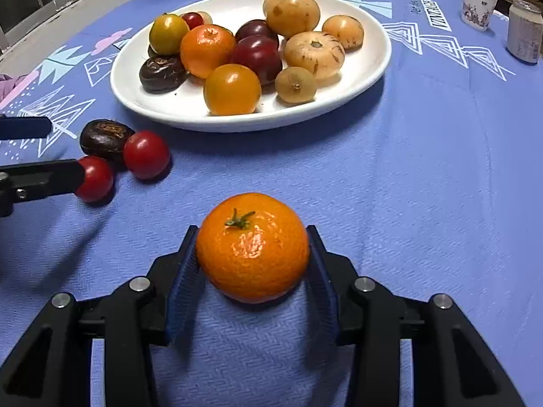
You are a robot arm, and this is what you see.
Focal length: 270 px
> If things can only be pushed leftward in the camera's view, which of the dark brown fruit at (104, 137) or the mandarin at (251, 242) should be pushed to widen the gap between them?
the dark brown fruit
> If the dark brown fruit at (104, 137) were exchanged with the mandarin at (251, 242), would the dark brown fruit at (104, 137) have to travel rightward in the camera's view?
yes
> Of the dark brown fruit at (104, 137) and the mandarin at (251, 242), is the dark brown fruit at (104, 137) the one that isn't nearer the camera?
yes
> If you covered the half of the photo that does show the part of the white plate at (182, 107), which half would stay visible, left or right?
right
